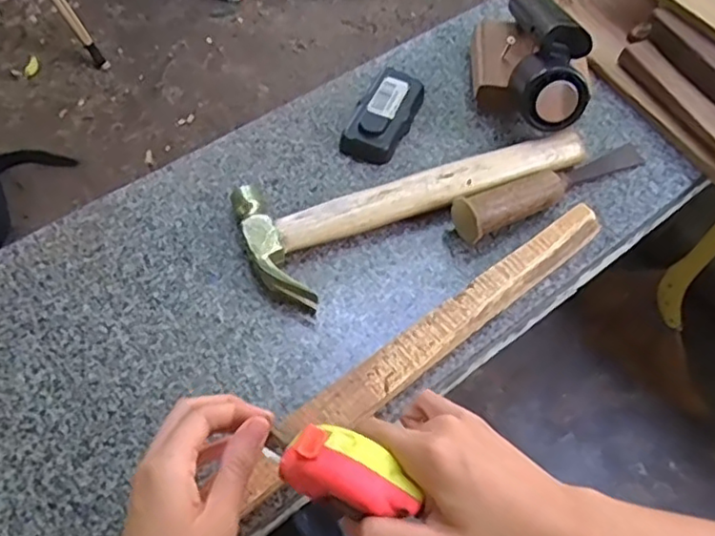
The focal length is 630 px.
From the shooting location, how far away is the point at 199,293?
0.51m

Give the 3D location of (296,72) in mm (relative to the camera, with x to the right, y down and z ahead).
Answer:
(-198, -627, 2028)

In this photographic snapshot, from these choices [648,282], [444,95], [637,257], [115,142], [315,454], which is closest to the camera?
[315,454]

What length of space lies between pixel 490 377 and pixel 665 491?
0.34 m

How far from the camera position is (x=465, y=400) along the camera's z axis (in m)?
1.13

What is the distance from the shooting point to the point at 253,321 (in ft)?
1.63

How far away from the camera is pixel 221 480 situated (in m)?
0.34

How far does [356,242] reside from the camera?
0.54 m

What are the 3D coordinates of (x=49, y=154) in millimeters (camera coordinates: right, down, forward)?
(-842, -309, 1722)

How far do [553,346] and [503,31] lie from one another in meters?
0.66

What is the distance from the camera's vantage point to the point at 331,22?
2179 millimetres

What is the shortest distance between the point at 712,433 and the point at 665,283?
0.29 metres

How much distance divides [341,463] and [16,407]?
0.890 ft

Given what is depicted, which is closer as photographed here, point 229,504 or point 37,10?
point 229,504

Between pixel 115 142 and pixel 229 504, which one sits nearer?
pixel 229 504

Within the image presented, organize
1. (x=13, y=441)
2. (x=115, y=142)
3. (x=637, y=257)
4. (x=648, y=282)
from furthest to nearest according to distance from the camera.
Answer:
(x=115, y=142) > (x=637, y=257) > (x=648, y=282) > (x=13, y=441)

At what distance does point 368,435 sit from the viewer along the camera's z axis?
1.079 feet

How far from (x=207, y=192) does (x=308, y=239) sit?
0.11 m

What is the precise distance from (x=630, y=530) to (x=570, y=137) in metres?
0.36

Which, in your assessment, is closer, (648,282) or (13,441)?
(13,441)

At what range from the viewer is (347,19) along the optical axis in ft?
7.18

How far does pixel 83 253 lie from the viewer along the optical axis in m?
0.52

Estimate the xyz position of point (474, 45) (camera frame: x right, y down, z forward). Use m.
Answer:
(0.119, -0.227, 0.644)
